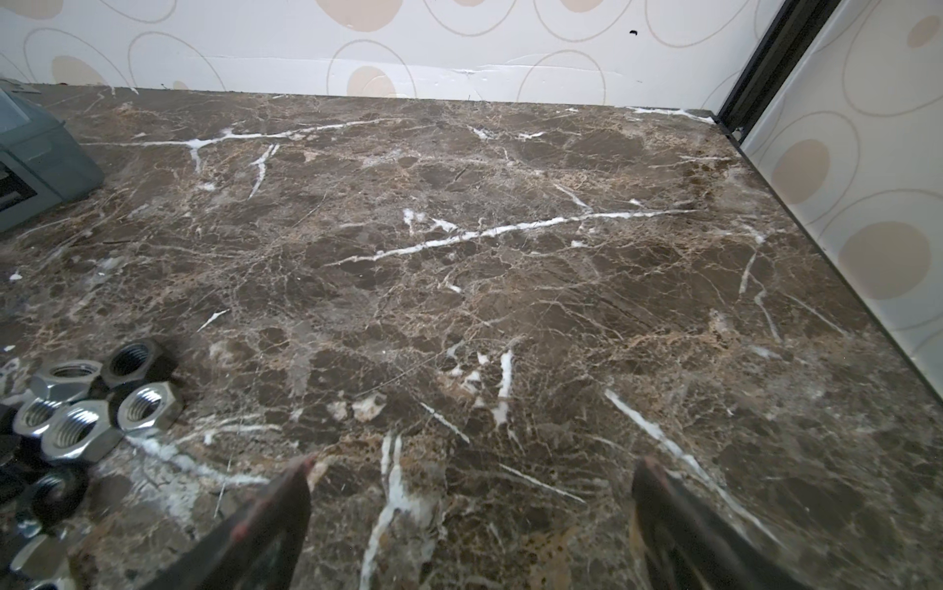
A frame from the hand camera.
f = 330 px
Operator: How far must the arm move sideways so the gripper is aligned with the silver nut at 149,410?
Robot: 15.7 cm left
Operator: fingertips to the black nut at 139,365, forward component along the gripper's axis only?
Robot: 7.0 cm
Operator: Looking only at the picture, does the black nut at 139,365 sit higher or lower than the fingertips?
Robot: Higher
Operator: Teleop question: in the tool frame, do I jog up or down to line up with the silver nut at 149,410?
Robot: Down
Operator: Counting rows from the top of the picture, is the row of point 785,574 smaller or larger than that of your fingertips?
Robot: Larger
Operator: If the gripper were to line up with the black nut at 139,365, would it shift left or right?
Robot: Left
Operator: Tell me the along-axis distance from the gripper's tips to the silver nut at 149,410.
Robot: 5.5 cm
